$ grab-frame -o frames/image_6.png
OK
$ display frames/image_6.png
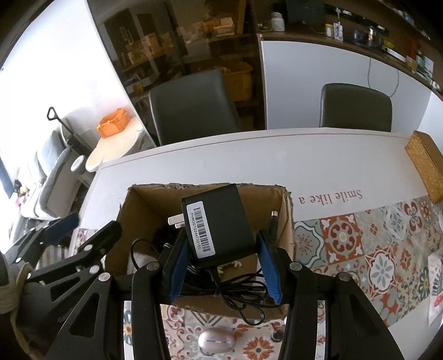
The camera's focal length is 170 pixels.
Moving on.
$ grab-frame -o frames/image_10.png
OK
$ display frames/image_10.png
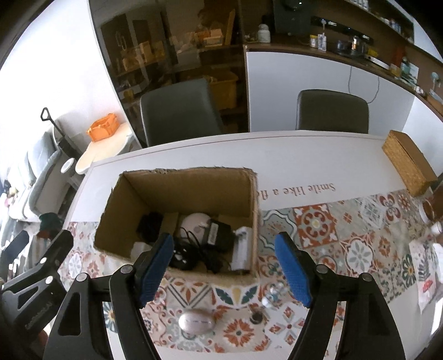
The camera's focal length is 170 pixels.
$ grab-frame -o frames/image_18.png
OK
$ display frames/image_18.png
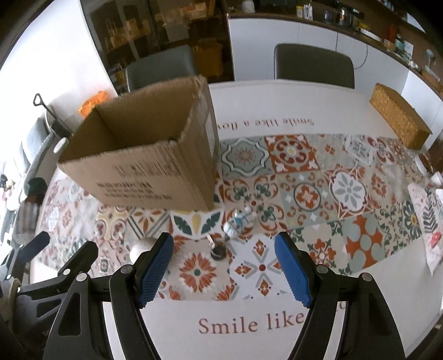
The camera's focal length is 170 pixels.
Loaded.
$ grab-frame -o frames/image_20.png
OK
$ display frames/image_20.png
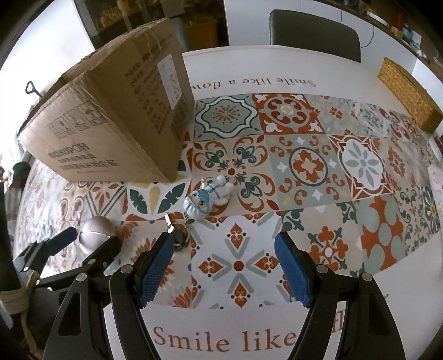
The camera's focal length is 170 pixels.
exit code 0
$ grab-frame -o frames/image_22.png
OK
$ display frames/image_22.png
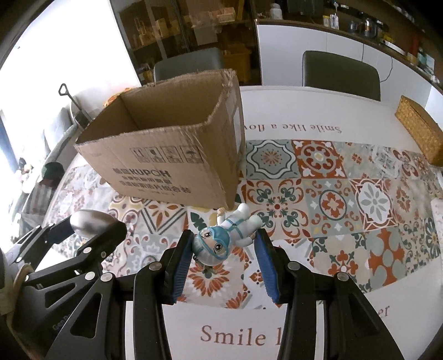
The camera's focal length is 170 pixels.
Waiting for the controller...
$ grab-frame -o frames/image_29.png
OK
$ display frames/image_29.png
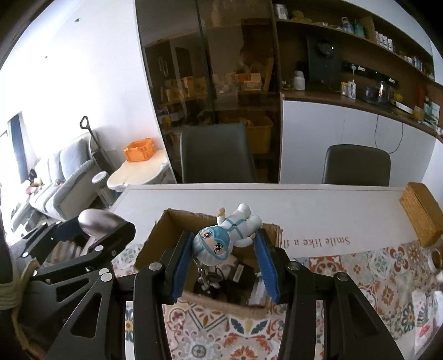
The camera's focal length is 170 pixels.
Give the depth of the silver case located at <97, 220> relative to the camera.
15 cm
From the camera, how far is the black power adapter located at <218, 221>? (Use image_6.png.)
11 cm
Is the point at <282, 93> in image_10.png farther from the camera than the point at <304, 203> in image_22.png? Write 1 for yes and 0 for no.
1
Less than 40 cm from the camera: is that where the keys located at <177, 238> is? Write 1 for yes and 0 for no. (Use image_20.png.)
1
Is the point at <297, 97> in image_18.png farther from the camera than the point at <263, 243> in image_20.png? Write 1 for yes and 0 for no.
1
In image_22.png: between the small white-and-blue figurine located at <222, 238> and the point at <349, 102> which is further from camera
the point at <349, 102>
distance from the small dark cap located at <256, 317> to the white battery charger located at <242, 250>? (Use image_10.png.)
13 cm
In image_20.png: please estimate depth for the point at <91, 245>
14 cm
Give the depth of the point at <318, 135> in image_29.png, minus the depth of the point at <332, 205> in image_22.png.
64 cm
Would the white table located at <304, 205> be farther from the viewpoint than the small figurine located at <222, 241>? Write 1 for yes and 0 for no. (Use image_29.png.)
1
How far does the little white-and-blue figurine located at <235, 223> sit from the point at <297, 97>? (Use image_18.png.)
42 cm
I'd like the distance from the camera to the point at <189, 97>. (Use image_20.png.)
21 cm
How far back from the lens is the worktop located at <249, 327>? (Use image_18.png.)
17 cm
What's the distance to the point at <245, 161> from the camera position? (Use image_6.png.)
43 cm
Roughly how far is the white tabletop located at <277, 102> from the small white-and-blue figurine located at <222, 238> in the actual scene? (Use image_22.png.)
43 cm
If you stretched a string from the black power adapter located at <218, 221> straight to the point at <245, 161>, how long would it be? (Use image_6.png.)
35 cm
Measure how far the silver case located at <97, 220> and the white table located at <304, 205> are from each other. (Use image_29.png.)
54 cm
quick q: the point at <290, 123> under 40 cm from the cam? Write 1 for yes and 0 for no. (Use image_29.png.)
0
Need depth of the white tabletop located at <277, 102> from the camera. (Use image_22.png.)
41 cm
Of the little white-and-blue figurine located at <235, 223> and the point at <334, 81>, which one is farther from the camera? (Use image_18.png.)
the point at <334, 81>
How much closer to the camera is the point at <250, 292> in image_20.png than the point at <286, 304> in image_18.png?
5 cm
